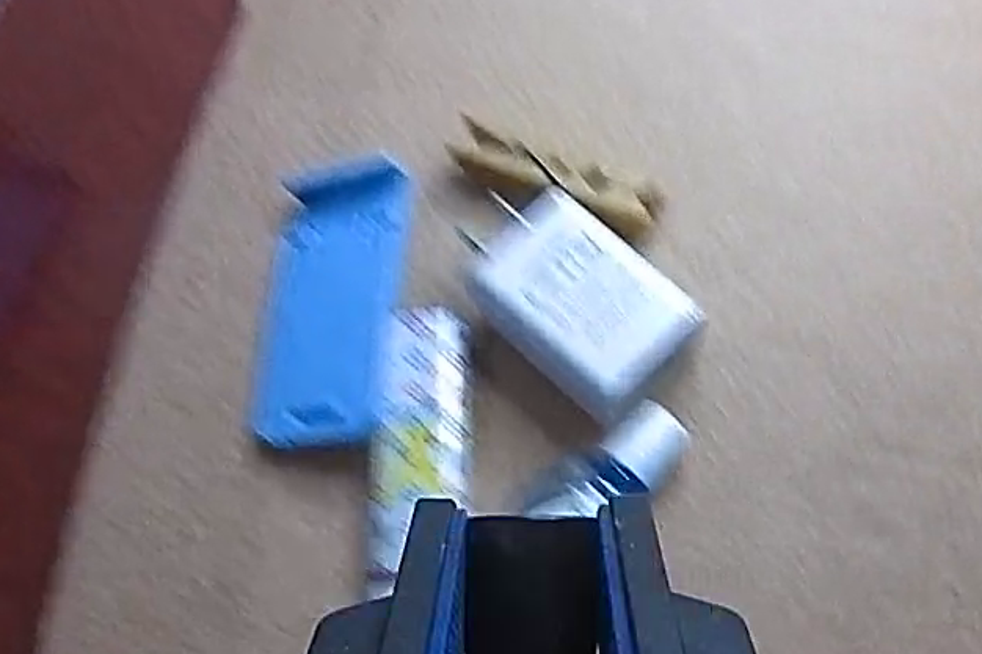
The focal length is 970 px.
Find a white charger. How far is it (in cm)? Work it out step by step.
Location: (563, 287)
Opposite edges: (499, 236), (658, 371)
Span in the image = sqrt((658 - 499)**2 + (371 - 236)**2) = 209 px
Actual span ~ 5.1 cm
Depth = focal length * actual span / span in the image = 970 * 5.1 / 209 = 23.7 cm
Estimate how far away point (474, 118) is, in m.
0.271
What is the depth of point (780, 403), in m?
0.235
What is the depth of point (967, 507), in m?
0.216
